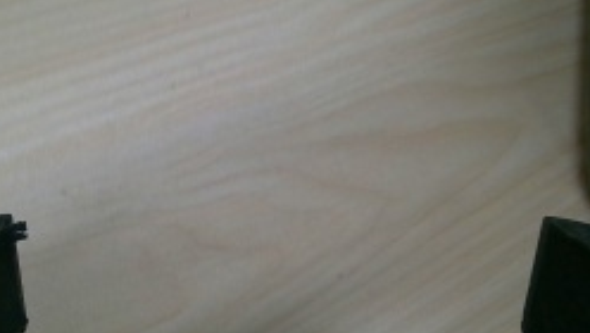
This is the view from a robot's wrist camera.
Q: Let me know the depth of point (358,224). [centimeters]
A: About 15.8 centimeters.
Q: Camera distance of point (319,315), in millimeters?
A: Point (319,315) sits about 144 millimeters away.
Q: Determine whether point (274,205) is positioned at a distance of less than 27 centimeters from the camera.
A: yep
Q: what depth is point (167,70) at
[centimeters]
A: Close to 16.0 centimeters.
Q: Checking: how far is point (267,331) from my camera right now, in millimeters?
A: Somewhere near 139 millimeters.
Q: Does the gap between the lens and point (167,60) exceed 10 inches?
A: nope
